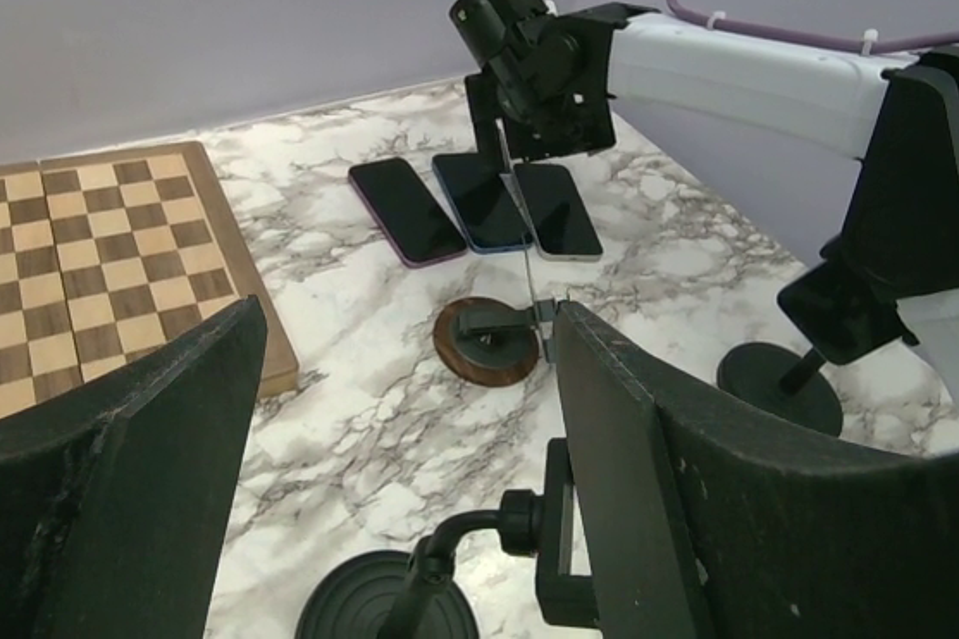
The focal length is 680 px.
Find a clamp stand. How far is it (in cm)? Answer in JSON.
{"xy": [767, 376], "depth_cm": 61.1}
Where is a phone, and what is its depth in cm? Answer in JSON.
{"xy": [400, 200], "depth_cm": 69.3}
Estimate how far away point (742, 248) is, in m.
0.767
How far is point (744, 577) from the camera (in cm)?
6.2
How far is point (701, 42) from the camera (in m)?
0.432
